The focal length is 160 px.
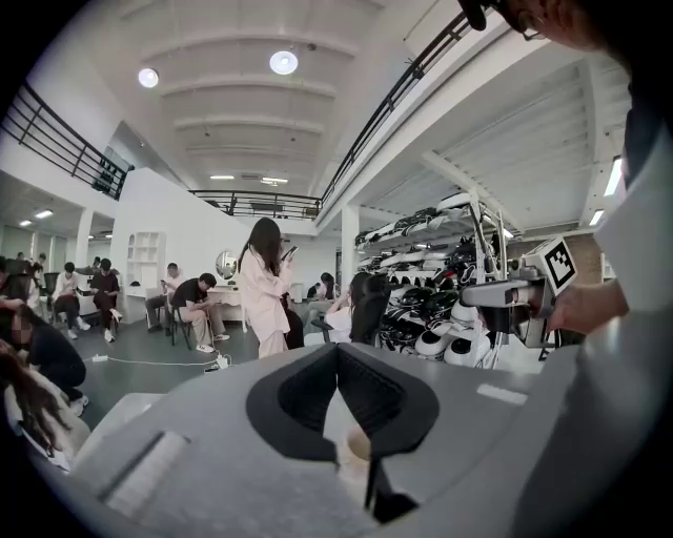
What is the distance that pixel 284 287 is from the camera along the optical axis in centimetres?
112.3

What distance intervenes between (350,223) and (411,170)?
1.342m

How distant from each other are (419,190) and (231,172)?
8.168 metres

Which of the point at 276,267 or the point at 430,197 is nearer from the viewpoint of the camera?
the point at 276,267

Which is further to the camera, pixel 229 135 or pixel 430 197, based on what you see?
pixel 229 135

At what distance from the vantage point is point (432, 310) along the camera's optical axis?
4.178 ft

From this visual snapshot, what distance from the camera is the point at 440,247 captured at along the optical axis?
1351 millimetres

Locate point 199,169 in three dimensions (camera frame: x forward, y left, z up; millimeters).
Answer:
(5424, 6435, 4550)

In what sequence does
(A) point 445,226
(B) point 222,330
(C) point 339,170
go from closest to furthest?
(A) point 445,226, (B) point 222,330, (C) point 339,170

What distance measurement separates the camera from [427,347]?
1.264 m

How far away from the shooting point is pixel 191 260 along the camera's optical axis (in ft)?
8.852

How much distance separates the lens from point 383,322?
6.554 feet

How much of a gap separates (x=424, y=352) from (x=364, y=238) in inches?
68.38

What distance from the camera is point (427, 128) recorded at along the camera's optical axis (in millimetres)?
1030

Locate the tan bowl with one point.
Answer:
(360, 443)

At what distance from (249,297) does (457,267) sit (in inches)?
58.81

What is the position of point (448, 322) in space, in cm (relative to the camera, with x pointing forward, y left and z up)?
(109.8, -91.8, -46.0)

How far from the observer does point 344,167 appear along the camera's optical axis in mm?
3467
